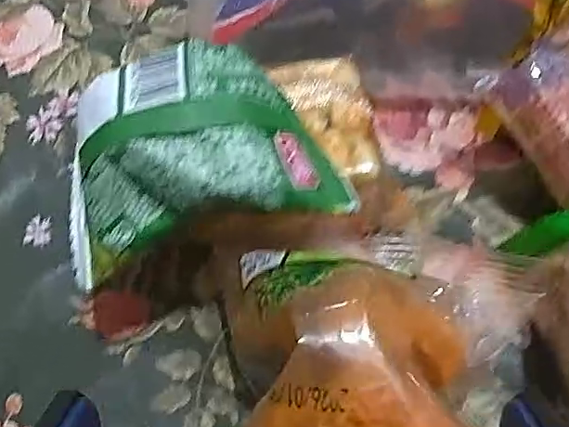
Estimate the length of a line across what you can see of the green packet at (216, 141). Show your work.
True span ~ 5.6 cm
Edge pixels: (72, 185), (297, 117)
Span in pixels = sqrt((297 - 72)**2 + (185 - 117)**2) = 235 px
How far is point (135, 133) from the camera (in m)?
0.121
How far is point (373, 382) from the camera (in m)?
0.098
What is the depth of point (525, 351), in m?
0.144
